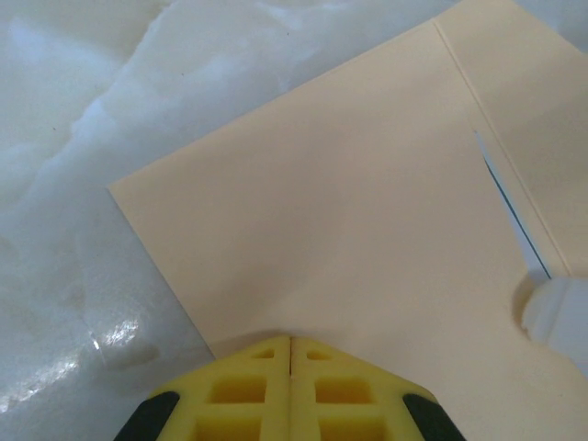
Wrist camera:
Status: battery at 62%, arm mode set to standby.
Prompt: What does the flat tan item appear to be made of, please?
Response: Paper or thin card

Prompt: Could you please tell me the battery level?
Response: 62%

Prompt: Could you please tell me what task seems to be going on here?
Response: Possibly handling a tan paper envelope

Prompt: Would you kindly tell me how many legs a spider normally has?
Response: Eight legs

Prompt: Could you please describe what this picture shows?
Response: A yellow gripper is held over a flat tan paper item, like an envelope or folder, on a shiny marbled surface, with a white object partly visible at the right edge.

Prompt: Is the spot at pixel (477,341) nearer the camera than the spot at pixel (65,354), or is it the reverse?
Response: The spot at pixel (65,354).

